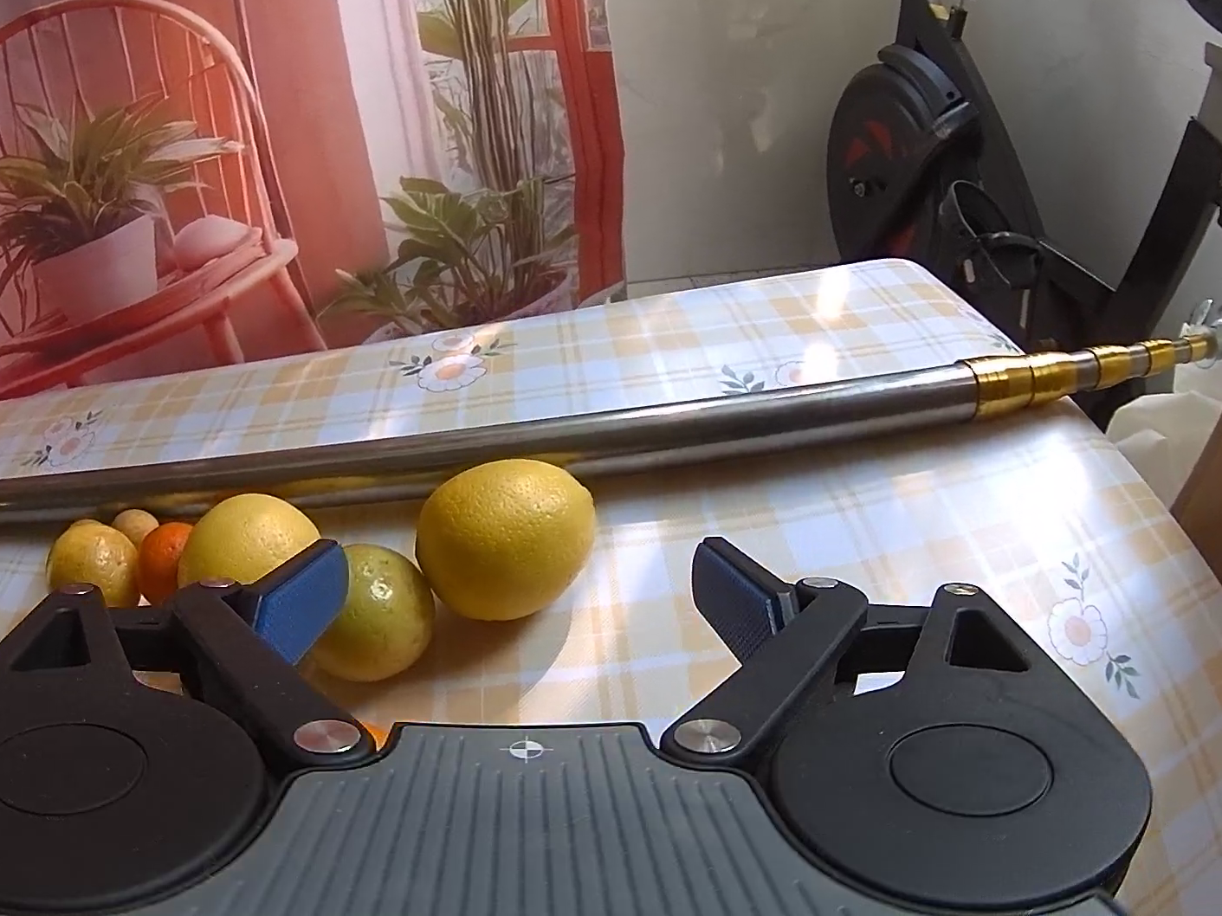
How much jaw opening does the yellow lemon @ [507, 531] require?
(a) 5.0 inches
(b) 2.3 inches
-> b
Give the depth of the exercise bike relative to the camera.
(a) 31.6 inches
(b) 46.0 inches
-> a
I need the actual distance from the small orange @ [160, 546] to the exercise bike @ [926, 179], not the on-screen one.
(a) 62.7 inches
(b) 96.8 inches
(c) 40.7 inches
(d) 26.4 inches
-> c
